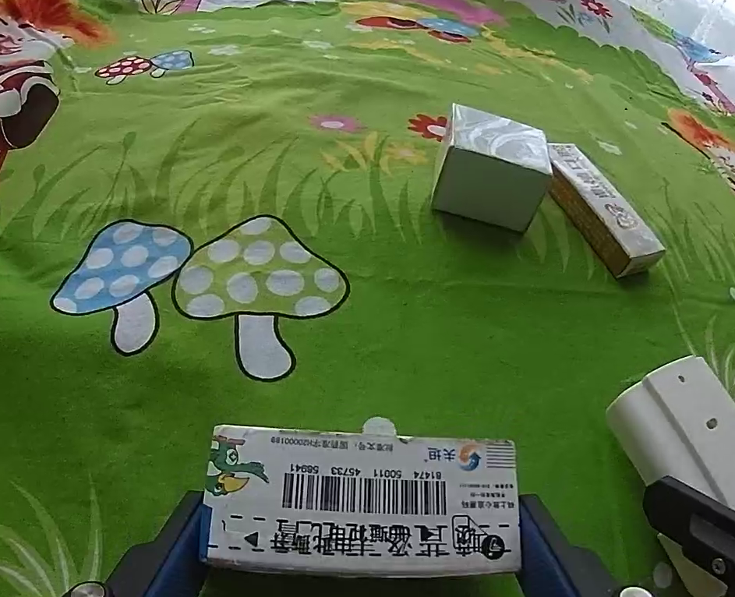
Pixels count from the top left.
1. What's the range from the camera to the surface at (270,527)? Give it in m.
0.091 m
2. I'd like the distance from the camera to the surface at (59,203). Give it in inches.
6.7 in
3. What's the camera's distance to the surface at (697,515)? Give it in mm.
104 mm
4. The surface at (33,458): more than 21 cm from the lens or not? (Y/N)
N
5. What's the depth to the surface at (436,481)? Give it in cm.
10.1 cm
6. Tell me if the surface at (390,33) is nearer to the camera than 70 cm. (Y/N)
Y
